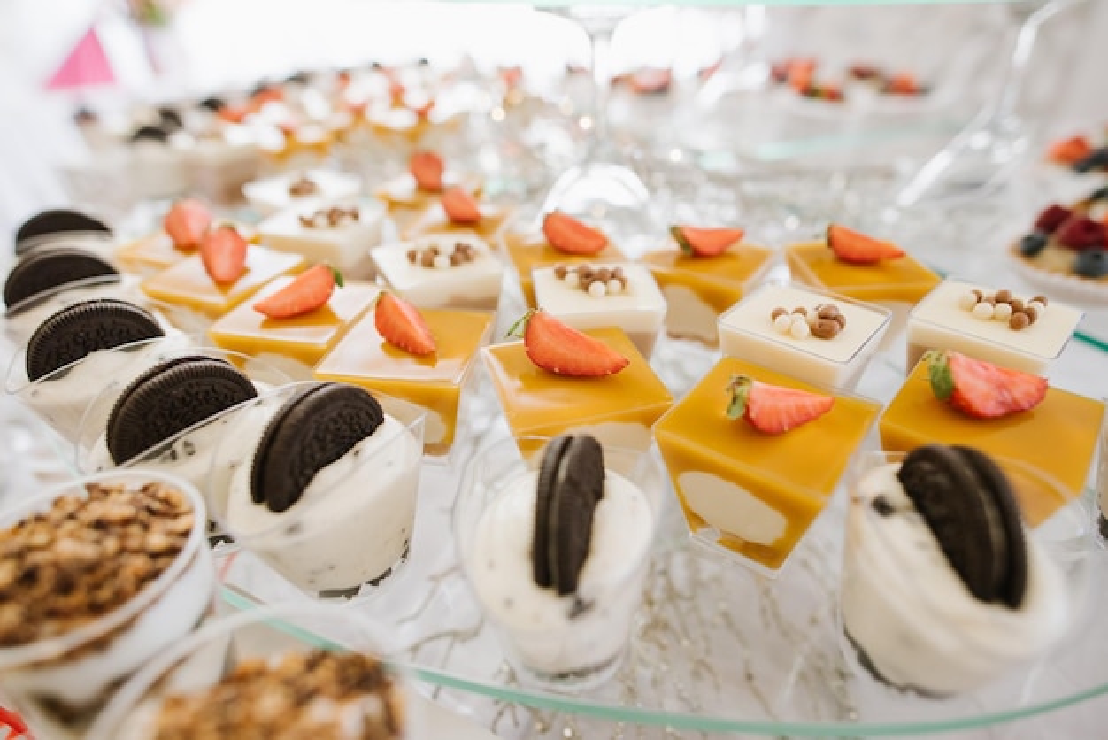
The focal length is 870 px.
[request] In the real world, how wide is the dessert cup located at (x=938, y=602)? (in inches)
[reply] 2.3
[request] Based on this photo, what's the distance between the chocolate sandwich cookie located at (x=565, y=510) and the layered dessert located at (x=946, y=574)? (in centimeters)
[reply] 9.2
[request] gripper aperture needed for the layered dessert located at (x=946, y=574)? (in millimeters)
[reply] 58
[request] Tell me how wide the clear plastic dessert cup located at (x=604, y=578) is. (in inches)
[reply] 1.9
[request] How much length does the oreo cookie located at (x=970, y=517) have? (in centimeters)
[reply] 4.3
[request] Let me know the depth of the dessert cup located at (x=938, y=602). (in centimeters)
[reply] 20.4
